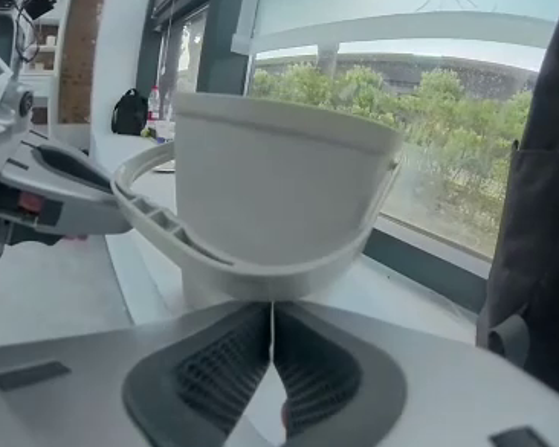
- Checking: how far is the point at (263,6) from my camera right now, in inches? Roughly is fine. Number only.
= 18
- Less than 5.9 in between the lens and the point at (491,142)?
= No
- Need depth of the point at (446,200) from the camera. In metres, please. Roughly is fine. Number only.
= 0.33
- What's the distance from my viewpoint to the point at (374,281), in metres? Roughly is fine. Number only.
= 0.30
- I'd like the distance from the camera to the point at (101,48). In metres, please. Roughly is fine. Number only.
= 0.82
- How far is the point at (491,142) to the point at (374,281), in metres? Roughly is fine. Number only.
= 0.27
